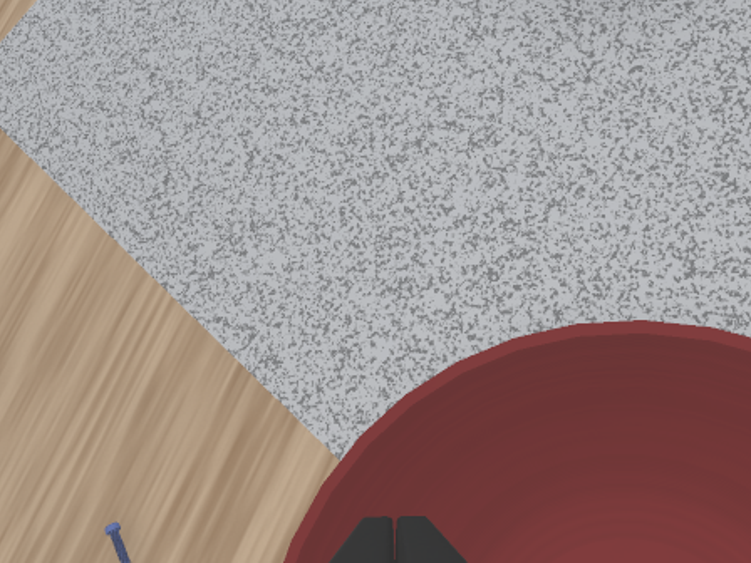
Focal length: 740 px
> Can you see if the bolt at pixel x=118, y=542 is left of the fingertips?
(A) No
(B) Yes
(B)
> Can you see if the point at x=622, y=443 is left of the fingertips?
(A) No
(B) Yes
(A)
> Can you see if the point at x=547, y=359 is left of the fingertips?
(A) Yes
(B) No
(B)
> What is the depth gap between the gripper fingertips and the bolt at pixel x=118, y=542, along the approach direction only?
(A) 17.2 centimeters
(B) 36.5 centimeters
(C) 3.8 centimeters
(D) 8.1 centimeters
(D)
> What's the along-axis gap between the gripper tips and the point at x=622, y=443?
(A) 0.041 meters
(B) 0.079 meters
(A)
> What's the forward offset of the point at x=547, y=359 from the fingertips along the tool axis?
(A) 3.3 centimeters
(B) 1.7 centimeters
(A)
